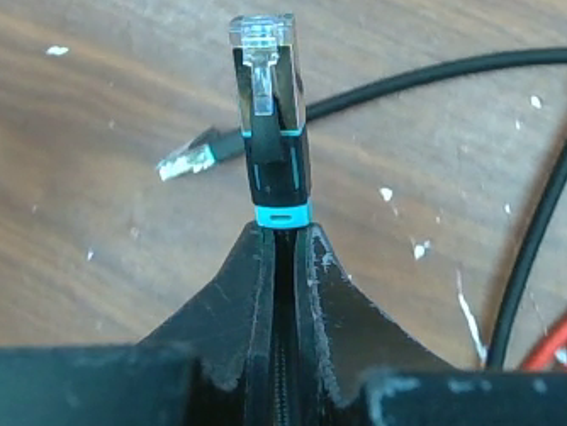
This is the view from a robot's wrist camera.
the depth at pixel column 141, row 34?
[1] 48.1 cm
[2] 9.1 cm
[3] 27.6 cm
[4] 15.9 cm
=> 3
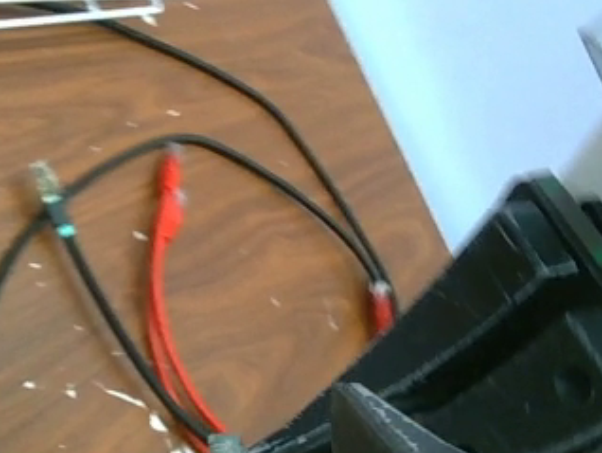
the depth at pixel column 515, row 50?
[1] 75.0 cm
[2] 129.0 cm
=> 1
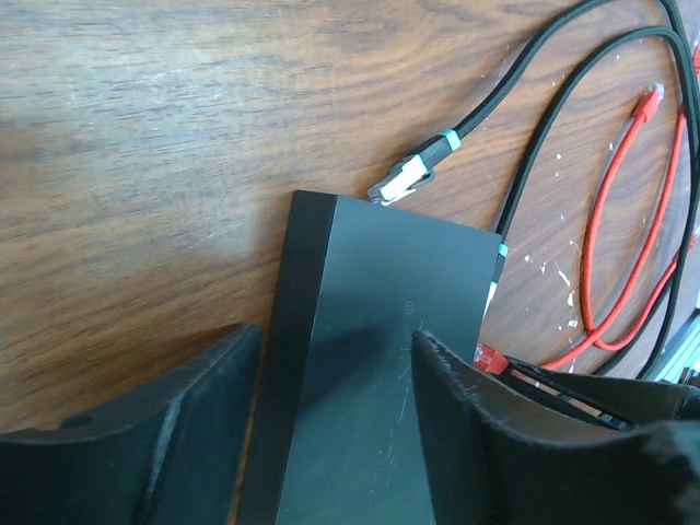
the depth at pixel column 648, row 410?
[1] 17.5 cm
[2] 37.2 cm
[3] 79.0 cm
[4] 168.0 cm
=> 1
